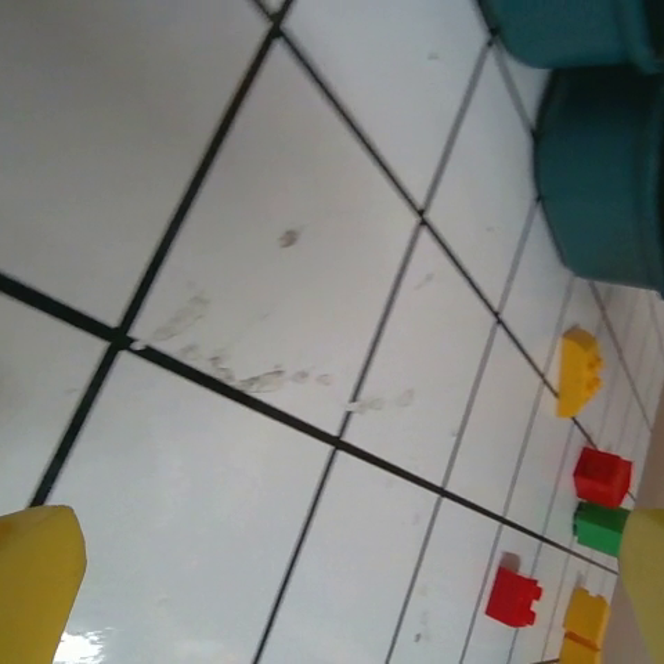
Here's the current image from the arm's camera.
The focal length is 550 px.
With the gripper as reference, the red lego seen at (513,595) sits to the right.
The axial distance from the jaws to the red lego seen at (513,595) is 0.172 m.
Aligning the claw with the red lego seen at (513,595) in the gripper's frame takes 0.108 m right and 0.235 m down.
